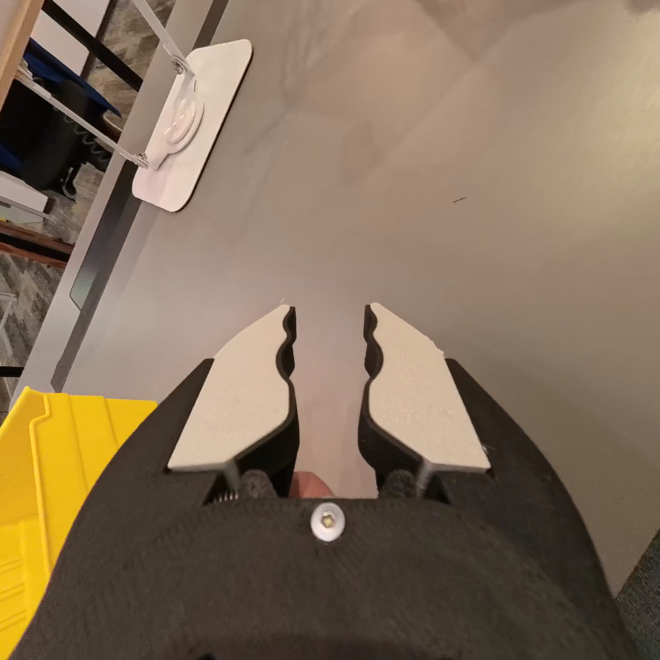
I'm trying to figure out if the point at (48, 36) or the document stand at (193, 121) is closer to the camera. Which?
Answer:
document stand at (193, 121)
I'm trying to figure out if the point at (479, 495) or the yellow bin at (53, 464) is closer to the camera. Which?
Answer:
point at (479, 495)
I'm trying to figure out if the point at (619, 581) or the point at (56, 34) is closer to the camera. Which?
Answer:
point at (619, 581)
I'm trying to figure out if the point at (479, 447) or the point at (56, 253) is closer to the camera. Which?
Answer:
point at (479, 447)
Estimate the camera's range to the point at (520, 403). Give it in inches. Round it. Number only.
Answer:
6
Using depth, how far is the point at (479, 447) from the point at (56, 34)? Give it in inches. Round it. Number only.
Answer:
197
